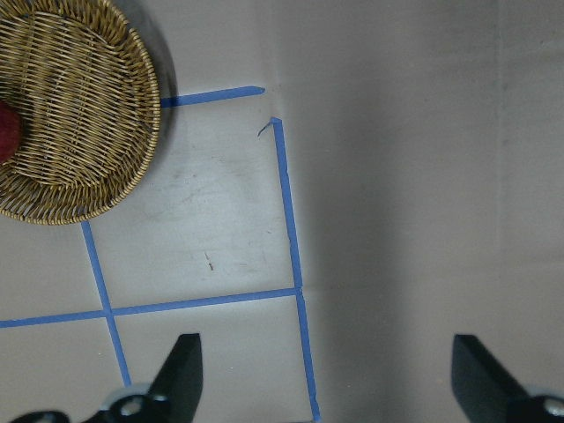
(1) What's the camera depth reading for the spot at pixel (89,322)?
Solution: around 517mm
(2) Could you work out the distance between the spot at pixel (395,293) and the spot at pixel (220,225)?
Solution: around 227mm
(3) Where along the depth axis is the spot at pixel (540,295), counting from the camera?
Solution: around 503mm
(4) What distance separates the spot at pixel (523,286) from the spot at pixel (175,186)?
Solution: around 432mm
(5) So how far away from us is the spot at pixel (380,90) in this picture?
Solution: around 433mm
